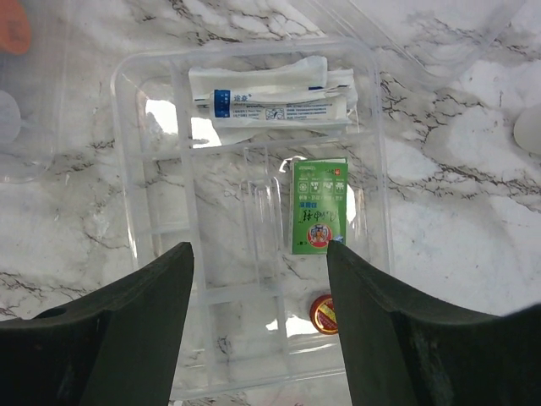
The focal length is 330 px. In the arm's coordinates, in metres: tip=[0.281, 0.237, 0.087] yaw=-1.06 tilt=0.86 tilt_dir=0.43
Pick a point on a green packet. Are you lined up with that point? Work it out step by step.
Green packet: at (319, 179)
Going straight down, the gripper lands at: (254, 232)
Error right in the picture: about 0.038 m
Error up in the picture: about 0.034 m
Picture right, in the arm's axes = (cos(yaw), sin(yaw)) = (cos(-1.06), sin(-1.06)) = (0.489, -0.872)
Picture up, in the arm's axes = (-sin(yaw), cos(yaw)) = (0.872, 0.489)
Move = error right * picture right + error up * picture up = 0.038 * (0.489, -0.872) + 0.034 * (0.872, 0.489) = (0.048, -0.017) m
New position = tip + move = (0.281, 0.237) + (0.048, -0.017) = (0.329, 0.220) m
Length of the move = sqrt(0.048^2 + (-0.017)^2) = 0.051 m
Lined up (within 0.02 m)? 0.051 >= 0.02, so no
